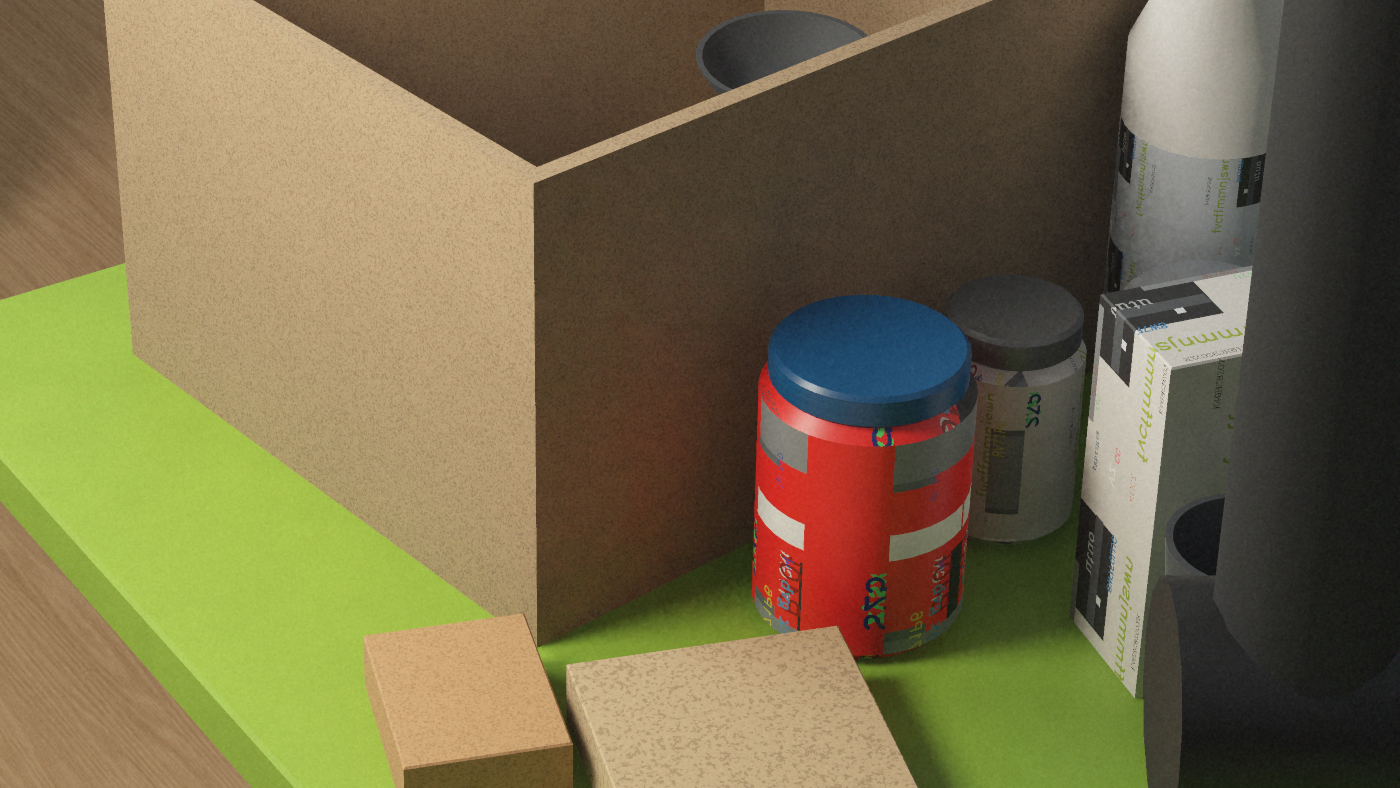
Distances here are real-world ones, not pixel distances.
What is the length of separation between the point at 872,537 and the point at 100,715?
1.65 meters

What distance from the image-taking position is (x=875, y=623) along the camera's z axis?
140.0 cm

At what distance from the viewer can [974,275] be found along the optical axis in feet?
4.97

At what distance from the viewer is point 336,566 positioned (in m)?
1.47

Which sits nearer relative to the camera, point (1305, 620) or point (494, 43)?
point (1305, 620)

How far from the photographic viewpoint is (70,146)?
3750 millimetres

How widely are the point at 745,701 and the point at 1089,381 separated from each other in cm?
33.1

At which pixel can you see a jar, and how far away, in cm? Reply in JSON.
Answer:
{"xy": [1022, 403], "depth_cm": 144.2}

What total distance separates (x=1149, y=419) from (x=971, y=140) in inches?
7.48

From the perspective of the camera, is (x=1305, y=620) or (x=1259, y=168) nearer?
(x=1305, y=620)

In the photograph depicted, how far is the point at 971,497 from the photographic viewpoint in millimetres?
1472

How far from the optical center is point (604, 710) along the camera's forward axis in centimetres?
133.8

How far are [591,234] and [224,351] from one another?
0.27 metres

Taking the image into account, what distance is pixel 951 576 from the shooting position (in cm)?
141.1

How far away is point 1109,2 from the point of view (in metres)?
1.50

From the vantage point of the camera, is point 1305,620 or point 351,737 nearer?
point 1305,620

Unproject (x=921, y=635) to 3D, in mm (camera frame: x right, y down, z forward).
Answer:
(91, 100, 1413)

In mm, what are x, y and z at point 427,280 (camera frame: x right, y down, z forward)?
(-110, -46, 1384)
